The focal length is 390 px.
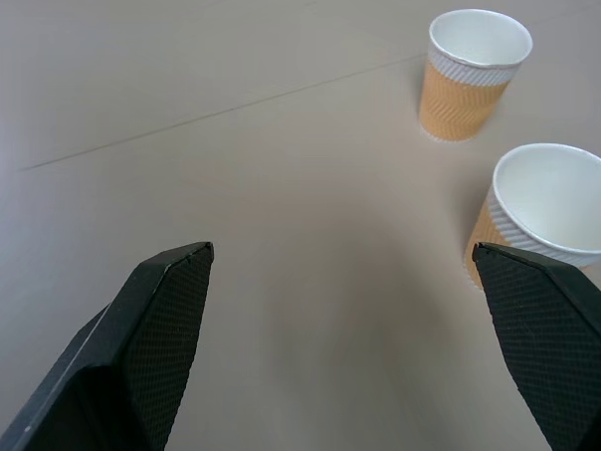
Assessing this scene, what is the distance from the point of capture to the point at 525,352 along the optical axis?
7.9 centimetres

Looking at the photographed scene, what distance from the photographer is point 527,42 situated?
0.27m

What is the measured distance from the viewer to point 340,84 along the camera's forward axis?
372mm

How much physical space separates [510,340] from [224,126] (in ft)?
1.00

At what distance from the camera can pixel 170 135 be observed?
342mm

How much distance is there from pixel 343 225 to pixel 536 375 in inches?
8.25

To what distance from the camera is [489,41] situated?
0.972 ft

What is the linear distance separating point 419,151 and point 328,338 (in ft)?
0.57

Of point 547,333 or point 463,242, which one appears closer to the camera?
point 547,333

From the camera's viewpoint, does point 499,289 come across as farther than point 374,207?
No

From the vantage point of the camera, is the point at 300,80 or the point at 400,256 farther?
the point at 300,80

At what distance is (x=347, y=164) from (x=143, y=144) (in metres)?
0.18

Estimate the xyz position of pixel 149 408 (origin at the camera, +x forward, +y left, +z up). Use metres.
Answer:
(0.066, 0.026, -0.031)

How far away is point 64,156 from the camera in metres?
0.34

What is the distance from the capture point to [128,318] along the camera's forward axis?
0.209 feet

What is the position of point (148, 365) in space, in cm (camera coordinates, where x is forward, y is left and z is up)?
(6.6, 2.6, -2.4)

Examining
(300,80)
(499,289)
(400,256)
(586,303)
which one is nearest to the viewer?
(586,303)

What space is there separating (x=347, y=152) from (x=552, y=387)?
0.27 meters

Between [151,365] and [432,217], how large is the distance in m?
0.25

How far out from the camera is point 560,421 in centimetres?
6.9

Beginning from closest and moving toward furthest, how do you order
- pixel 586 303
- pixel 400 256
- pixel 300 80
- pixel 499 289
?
pixel 586 303, pixel 499 289, pixel 400 256, pixel 300 80

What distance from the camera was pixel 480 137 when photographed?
324mm

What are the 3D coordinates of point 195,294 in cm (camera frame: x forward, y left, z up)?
(9.0, 2.4, -1.6)
